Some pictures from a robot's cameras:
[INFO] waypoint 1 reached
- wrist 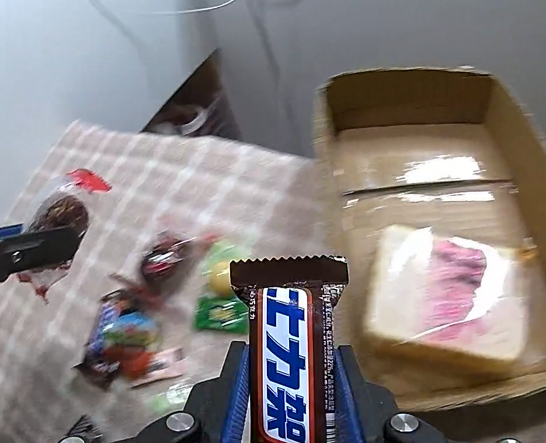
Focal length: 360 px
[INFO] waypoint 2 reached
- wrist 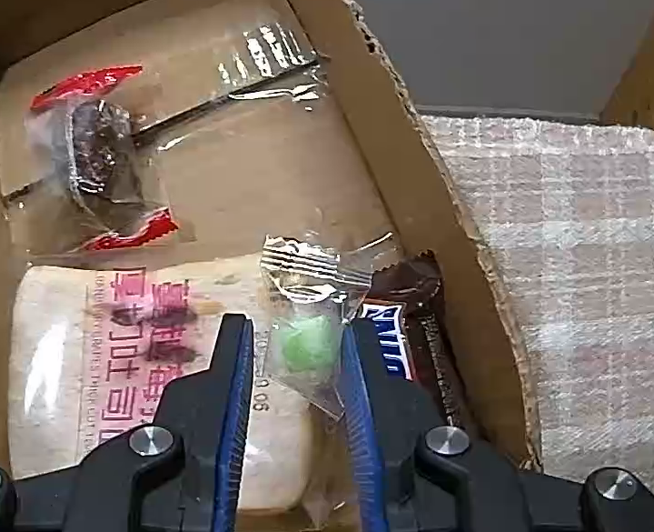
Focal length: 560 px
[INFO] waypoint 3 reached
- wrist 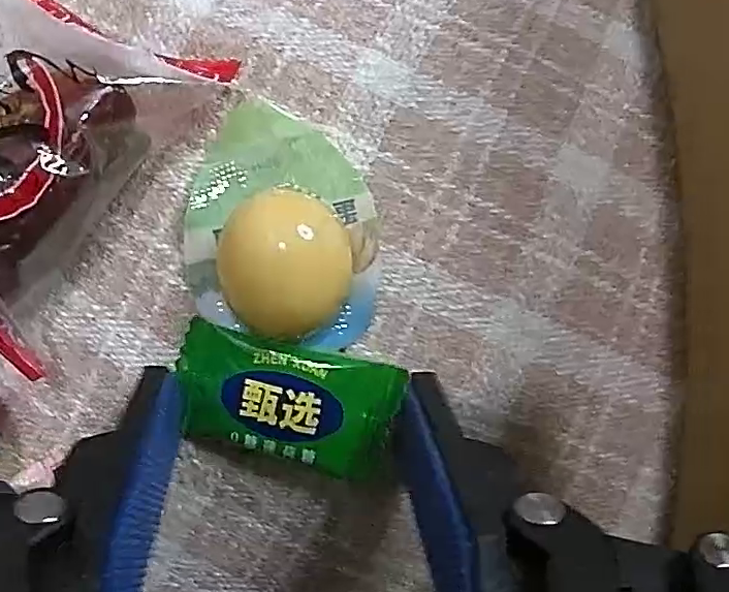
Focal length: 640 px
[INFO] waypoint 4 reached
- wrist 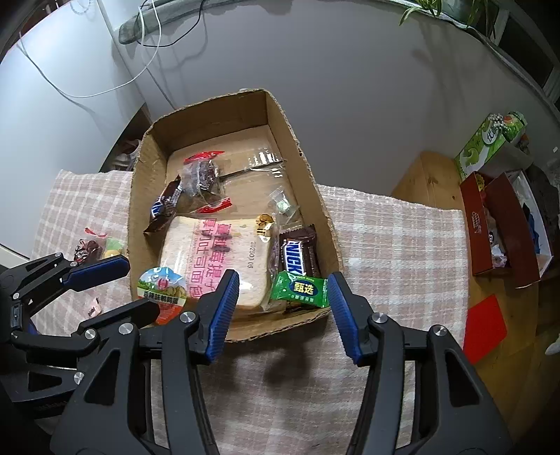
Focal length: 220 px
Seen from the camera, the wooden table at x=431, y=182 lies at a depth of 53.0 centimeters.
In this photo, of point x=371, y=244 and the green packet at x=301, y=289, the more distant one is point x=371, y=244.
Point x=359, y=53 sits 35.9 centimeters from the camera.
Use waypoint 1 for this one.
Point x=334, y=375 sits 10.1 centimeters from the camera.
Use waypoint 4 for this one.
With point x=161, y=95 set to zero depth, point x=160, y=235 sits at -33.7 centimeters.
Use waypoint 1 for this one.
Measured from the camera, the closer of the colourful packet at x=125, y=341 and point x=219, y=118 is the colourful packet at x=125, y=341.
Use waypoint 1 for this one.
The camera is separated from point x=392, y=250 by 21.6 centimeters.
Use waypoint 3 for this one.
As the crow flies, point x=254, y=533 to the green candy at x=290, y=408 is 2.9 centimeters.
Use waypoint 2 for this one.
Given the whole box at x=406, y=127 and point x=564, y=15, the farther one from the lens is point x=564, y=15.
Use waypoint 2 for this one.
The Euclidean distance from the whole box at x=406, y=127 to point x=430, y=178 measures 1.6 centimeters.
